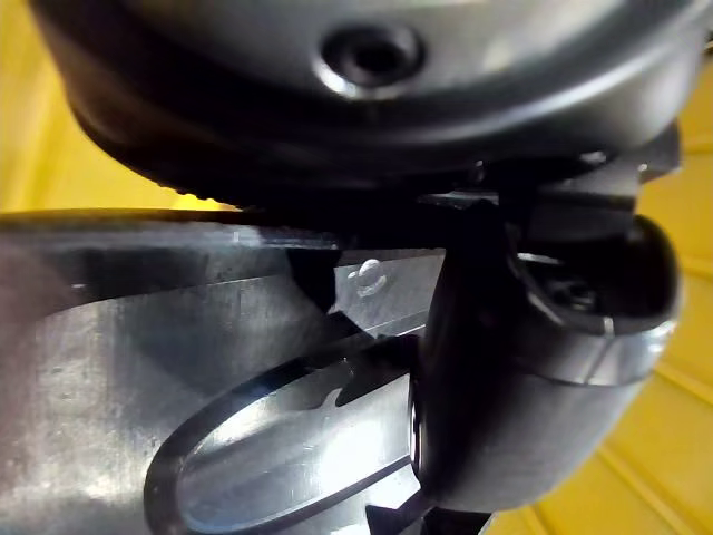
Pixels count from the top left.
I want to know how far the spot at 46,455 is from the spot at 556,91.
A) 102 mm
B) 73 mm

A

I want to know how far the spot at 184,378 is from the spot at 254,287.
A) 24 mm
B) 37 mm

A

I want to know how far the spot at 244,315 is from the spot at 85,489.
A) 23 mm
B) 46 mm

B

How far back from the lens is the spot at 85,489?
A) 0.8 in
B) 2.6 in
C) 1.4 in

B

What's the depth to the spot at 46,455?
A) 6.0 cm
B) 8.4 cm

A

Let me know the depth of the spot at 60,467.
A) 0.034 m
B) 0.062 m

B

